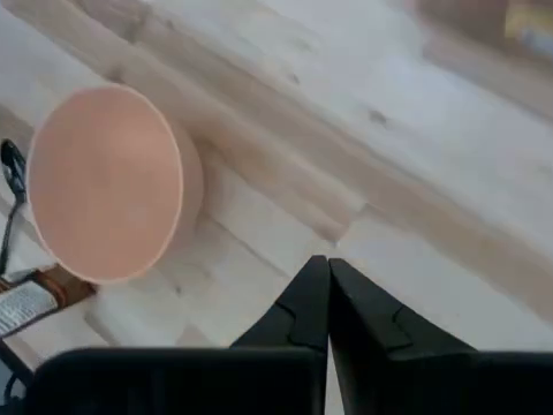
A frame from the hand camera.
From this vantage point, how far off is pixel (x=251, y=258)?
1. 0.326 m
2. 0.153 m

1

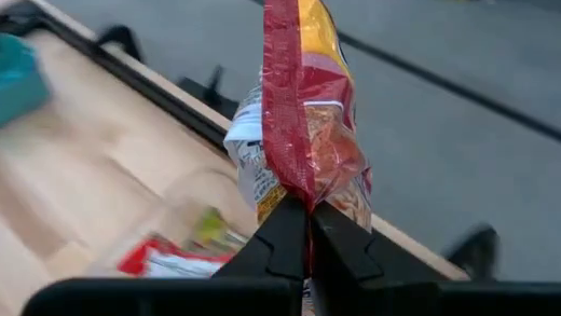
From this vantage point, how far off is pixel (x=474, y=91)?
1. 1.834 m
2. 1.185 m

1

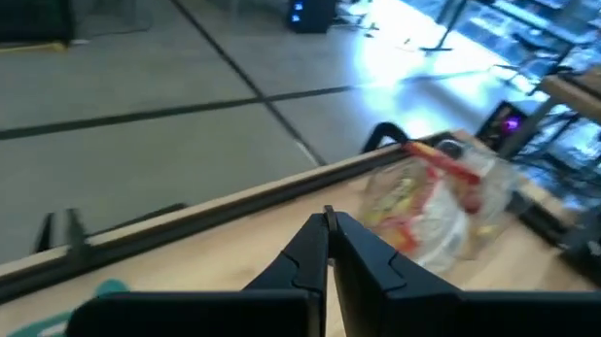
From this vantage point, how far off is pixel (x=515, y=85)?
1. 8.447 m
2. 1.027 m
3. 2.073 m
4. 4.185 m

4

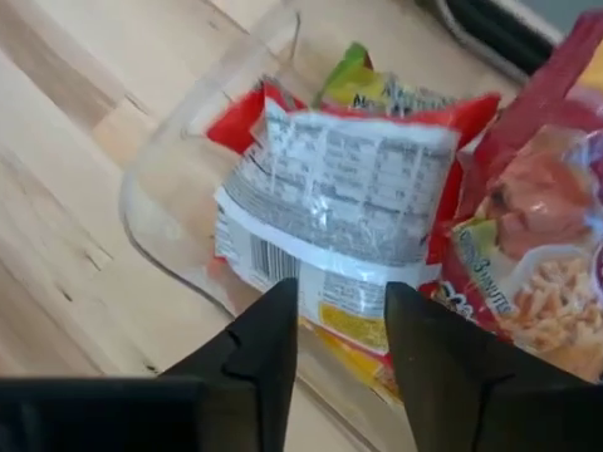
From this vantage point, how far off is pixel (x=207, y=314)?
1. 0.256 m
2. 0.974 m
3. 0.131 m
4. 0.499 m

1

